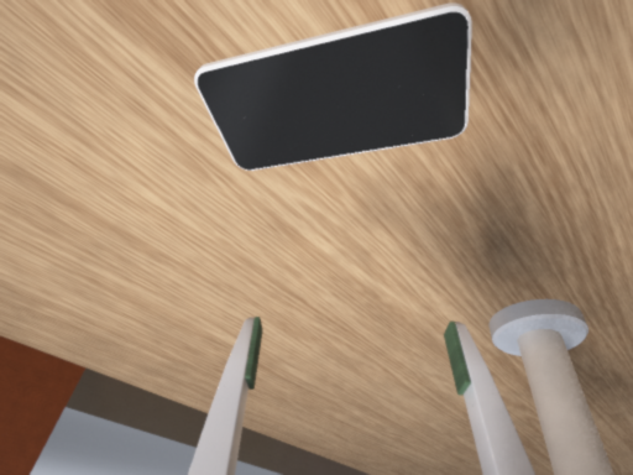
Q: Advance the TCP 20 cm along its approach direction: would it remain short of the spot at pixel (611, 273)? (yes/no)
A: no
Q: I want to know the distance between the gripper fingertips and the spot at pixel (320, 111). Reply in plain English.
A: Distance from the claw tips to the spot at pixel (320, 111) is estimated at 15.4 cm.
Q: Find which of the spot at pixel (554, 241) and the phone at (344, 90) is closer to the robot's fingertips. Reply in plain English.
A: Of the two candidates, the spot at pixel (554, 241) and the phone at (344, 90), the one nearest the TCP is the phone at (344, 90).
Q: On which side, left or right, of the fingers is the spot at pixel (611, 273)? Reply in plain English.
A: Measured against the claw, the spot at pixel (611, 273) lies right.
